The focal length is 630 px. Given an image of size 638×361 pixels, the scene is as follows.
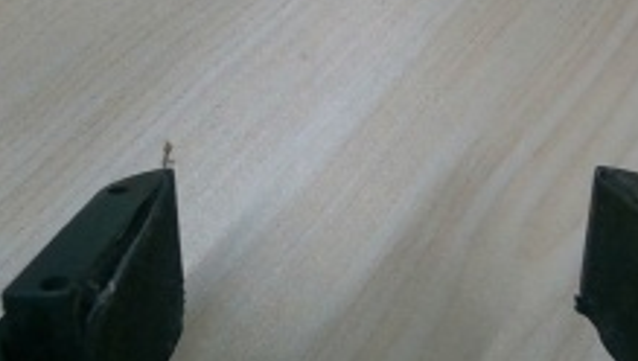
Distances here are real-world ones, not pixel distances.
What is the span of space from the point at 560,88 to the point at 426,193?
4.3 cm

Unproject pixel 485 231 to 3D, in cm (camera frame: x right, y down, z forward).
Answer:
(3.4, 1.0, 12.8)

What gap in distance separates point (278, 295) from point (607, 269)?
0.058m

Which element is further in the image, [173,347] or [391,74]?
[391,74]

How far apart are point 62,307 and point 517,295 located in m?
0.088

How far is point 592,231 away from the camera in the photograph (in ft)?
0.300

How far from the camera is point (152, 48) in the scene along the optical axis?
0.137 metres

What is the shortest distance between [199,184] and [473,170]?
5.7cm

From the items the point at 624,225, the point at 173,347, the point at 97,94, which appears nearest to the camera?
the point at 624,225

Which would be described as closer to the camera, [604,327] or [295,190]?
[604,327]

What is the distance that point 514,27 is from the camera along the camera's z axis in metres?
0.148

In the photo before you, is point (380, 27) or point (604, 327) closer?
point (604, 327)

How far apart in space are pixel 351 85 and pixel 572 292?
6.2 cm

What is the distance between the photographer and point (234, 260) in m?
0.121

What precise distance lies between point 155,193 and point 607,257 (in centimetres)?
6.3

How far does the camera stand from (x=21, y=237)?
0.119m

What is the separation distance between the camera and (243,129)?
13.1 cm

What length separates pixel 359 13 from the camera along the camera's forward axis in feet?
0.476

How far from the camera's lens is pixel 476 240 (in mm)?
127

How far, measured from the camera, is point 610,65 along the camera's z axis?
0.480 ft

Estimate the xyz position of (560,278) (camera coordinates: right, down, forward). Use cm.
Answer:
(4.8, 1.9, 12.5)

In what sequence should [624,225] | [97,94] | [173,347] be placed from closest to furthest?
[624,225] < [173,347] < [97,94]

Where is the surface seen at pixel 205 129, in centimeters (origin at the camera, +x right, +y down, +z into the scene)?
(-2.3, -1.1, 13.0)
